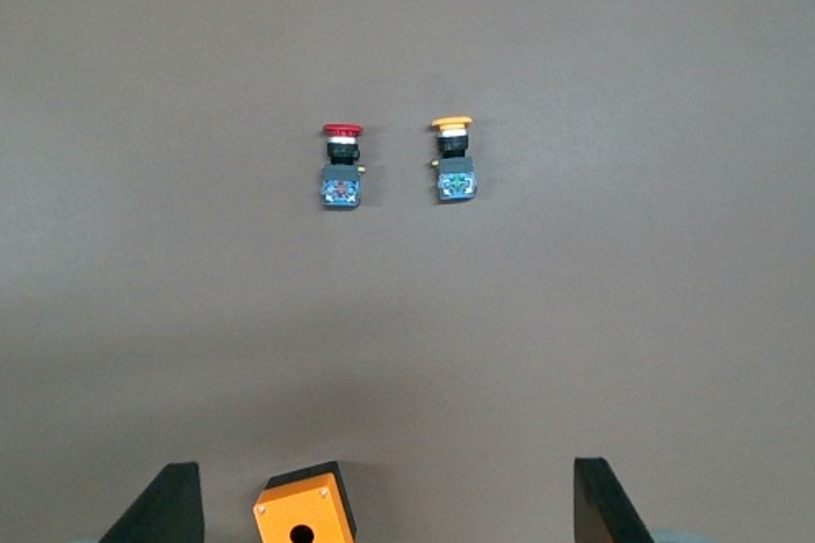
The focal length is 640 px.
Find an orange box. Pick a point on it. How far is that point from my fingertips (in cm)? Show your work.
Where the fingertips would meet: at (387, 471), depth ≈ 16.4 cm
Orange box: at (306, 529), depth ≈ 57.9 cm
Ahead = object depth - fingertip depth = 57.9 - 16.4 = 41.5 cm
Right of the fingertips ≈ -10.2 cm
Down from the fingertips ≈ 20.5 cm
Straight-line distance = √(ahead² + right² + down²) = √(41.5² + (-10.2)² + 20.5²) = 47.4 cm
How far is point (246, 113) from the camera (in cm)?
61.4
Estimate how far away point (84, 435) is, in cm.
62.5
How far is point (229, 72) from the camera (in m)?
0.61
